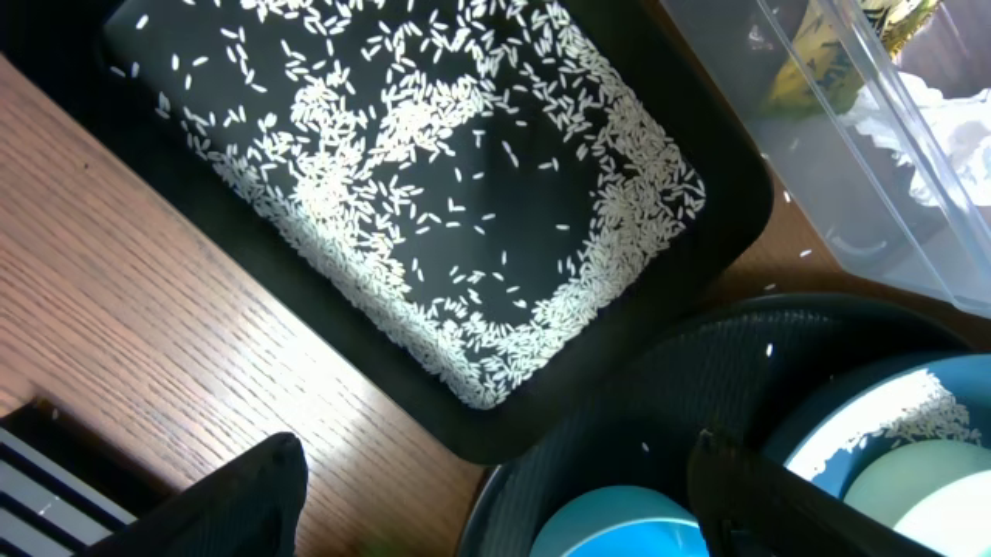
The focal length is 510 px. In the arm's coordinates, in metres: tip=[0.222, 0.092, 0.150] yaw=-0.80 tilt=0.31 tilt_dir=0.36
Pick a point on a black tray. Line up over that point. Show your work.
Black tray: at (50, 44)
Going straight down, the gripper lands at: (458, 291)
Gap right in the image ≈ -0.158 m
Gap up in the image ≈ 0.103 m
Image right, in the arm's axes = (cos(yaw), sin(yaw)) = (cos(-0.80), sin(-0.80)) = (0.697, -0.717)
Image up, in the arm's axes = (-sin(yaw), cos(yaw)) = (0.717, 0.697)
Move = gap right * image right + gap up * image up = -0.158 * (0.697, -0.717) + 0.103 * (0.717, 0.697) = (-0.036, 0.185) m
Target = tip + move = (0.222, 0.092) + (-0.036, 0.185) = (0.186, 0.277) m
Distance to move = sqrt((-0.036)^2 + 0.185^2) = 0.188 m
Lined up to begin with (within 0.02 m)? 0.188 >= 0.02, so no
